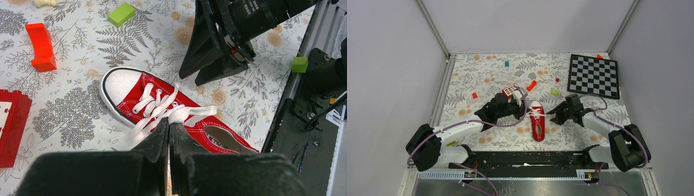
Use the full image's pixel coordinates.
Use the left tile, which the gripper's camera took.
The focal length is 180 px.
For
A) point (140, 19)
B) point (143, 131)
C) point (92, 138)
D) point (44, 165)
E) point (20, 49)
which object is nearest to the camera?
point (44, 165)

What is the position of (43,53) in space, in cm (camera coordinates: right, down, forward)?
(-21.3, -7.6, 28.2)

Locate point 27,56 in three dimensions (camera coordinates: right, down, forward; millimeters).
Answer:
(-241, -71, 285)

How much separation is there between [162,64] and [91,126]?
0.533ft

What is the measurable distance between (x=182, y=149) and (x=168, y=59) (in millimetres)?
278

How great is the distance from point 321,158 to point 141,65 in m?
0.381

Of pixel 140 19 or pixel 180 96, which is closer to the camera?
pixel 180 96

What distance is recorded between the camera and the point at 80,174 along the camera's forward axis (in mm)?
30

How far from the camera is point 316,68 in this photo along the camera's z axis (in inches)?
15.63

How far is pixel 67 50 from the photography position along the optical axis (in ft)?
0.992

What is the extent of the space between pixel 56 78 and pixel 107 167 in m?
0.313

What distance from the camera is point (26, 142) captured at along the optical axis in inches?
9.67

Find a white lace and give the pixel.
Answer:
(180, 114)

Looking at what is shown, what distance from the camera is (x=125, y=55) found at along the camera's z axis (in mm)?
321

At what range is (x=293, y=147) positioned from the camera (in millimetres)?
328

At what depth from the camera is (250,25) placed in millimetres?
221

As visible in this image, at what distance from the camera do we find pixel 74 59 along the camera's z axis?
300mm

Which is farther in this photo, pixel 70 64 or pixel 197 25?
pixel 70 64
